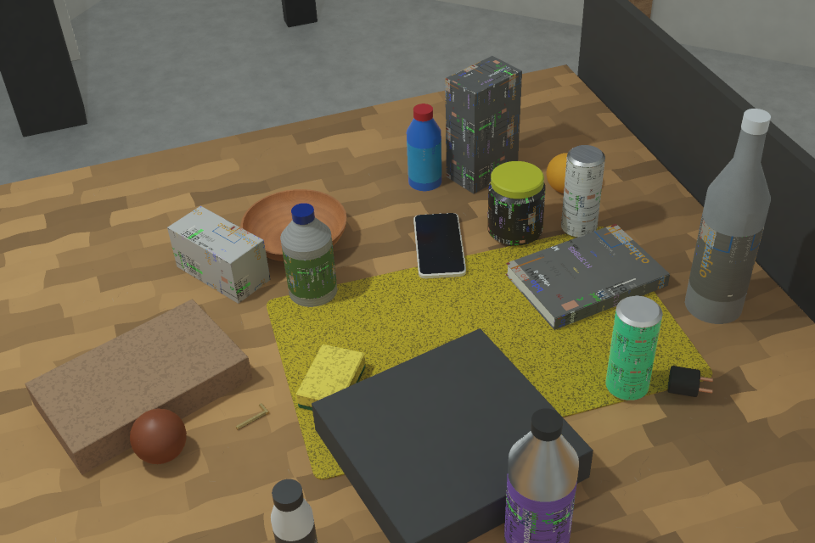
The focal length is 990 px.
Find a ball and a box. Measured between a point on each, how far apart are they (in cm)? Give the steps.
Ball: pixel (158, 436), depth ≈ 113.0 cm
Box: pixel (137, 382), depth ≈ 121.5 cm
Offset in the image plane ≈ 7.0 cm
Depth offset = 121.5 − 113.0 = 8.5 cm
Distance = √(offset in the image plane² + depth offset²) = √(7.0² + 8.5²) = 11.0 cm
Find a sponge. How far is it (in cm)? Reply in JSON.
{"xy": [330, 374], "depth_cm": 123.0}
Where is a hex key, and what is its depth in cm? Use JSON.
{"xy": [255, 417], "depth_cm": 121.3}
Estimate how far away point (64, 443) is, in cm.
115.5
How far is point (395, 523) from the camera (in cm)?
103.5
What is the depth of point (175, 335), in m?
1.27
